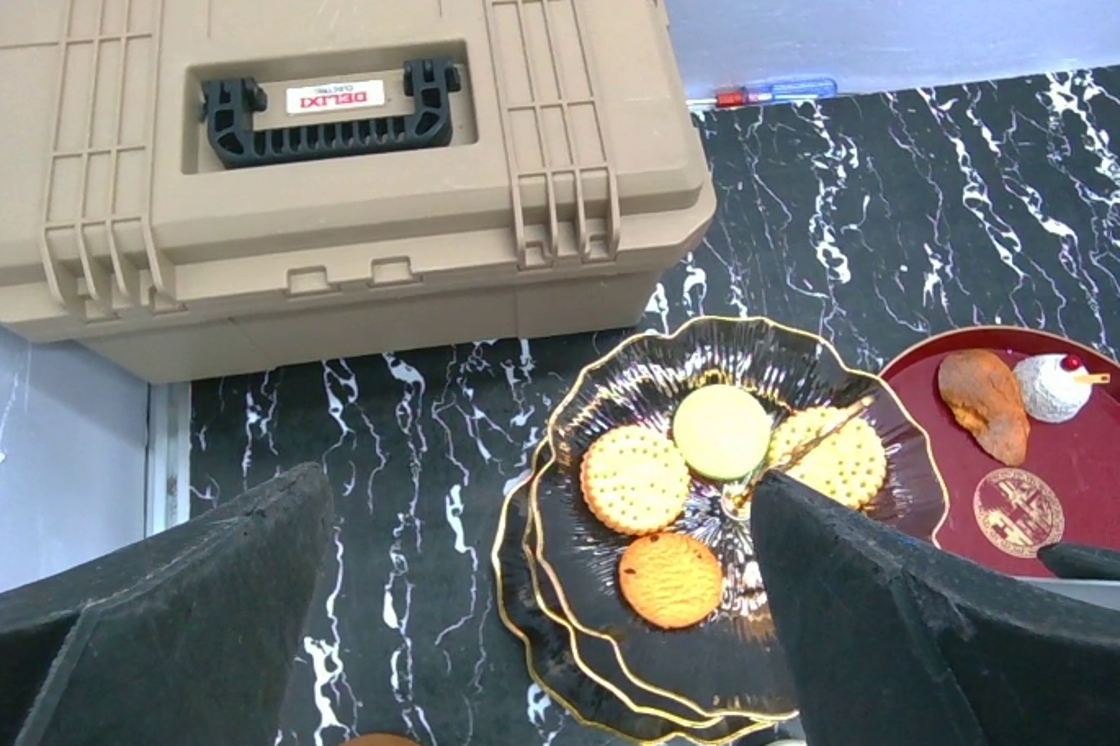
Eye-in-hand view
Q1. If the robot shifts sideways to the camera's right, does it go away from or toward the rough orange-brown pastry at (978, 388)?
A1. toward

Q2. If this photo were rotated a quarter turn clockwise, which part would the rough orange-brown pastry at (978, 388) end up in, top or bottom?
A2. bottom

Q3. If the camera had to dodge the red tray at (1119, 486), which way should it dodge, left or right?
A3. left

Q4. If the red tray at (1119, 486) were shoved to the right across the picture, would it head toward the edge or the middle?
A4. the edge

Q5. With x increasing rightward, is the step dx from the small white cake at (1055, 393) to the image centre positive?
A5. no

